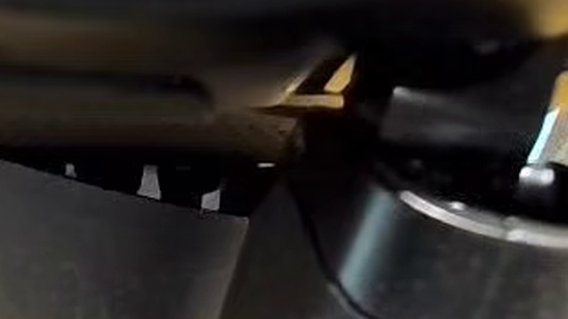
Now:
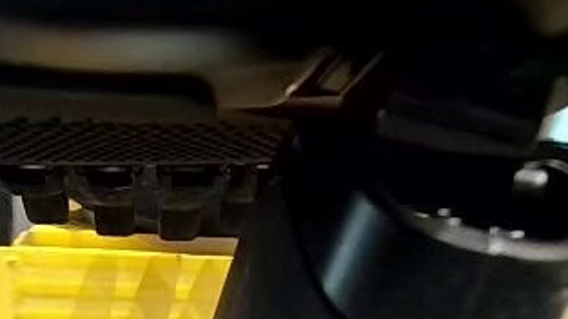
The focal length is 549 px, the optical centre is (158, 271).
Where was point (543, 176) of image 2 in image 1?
on the gripper
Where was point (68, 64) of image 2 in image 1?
on the gripper
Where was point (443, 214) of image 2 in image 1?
on the gripper
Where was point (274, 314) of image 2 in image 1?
on the gripper
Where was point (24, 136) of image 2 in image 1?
on the gripper
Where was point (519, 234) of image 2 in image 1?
on the gripper
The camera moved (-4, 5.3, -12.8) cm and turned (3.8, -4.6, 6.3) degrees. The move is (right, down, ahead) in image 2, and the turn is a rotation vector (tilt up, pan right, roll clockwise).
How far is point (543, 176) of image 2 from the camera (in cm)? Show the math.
Same point in image 1: it moves with the camera, so can't triangulate
Depth ≈ 5.9 cm
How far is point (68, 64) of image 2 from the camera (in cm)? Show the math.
Same point in image 1: it moves with the camera, so can't triangulate
Depth ≈ 5.2 cm
